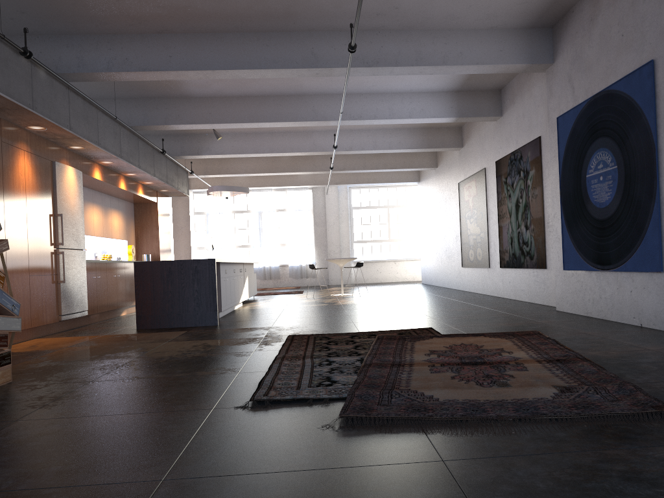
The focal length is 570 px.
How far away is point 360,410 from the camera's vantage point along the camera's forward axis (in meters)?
3.01

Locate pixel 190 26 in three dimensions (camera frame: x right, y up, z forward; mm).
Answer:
(-2156, 3050, 7443)

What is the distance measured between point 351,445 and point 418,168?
1466 cm

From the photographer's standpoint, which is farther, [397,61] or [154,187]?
[154,187]

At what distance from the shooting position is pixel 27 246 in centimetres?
733

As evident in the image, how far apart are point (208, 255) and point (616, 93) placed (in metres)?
17.5

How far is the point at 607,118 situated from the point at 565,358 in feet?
11.9

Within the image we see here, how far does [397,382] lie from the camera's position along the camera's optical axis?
3.70 meters

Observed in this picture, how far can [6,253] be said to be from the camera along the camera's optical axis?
22.4ft

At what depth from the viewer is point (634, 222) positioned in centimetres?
615

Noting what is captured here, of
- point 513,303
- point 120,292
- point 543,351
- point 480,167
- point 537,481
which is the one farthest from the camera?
point 480,167

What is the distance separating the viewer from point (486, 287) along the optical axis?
12.4 m

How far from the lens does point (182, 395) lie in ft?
12.2

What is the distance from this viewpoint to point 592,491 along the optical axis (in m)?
1.95

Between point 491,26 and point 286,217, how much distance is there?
15.0 metres

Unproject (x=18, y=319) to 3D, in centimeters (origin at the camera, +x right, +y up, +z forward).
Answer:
(-275, -47, 468)

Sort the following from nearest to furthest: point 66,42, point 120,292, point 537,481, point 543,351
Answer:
point 537,481
point 543,351
point 66,42
point 120,292

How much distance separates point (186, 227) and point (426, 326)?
1368 cm

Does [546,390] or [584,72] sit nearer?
[546,390]

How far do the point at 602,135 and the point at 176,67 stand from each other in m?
5.47

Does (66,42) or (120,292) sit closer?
(66,42)

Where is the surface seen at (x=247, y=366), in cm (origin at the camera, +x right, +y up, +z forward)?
(-90, -86, 472)

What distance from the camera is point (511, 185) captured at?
10.6m
